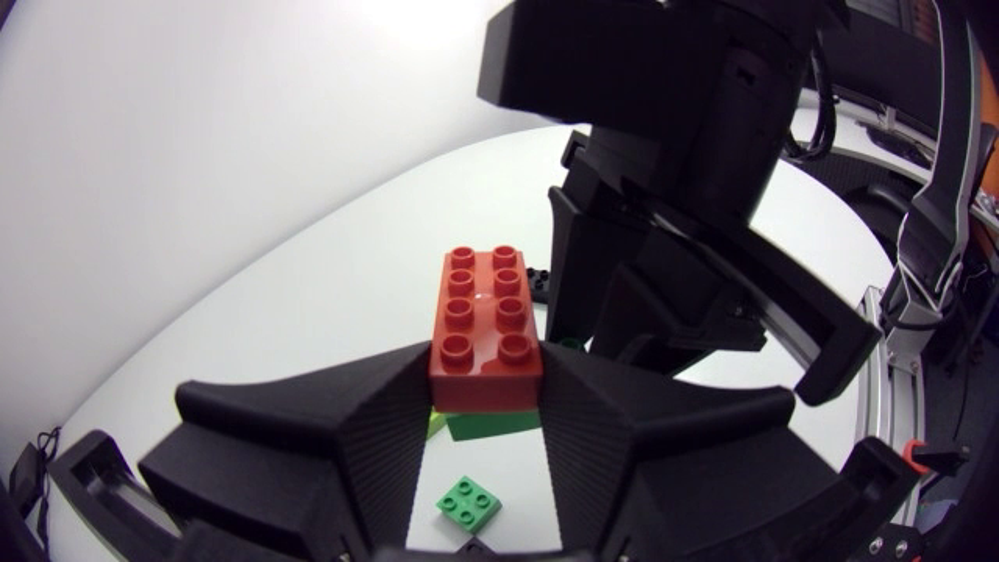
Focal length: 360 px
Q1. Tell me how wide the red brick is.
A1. 31 millimeters

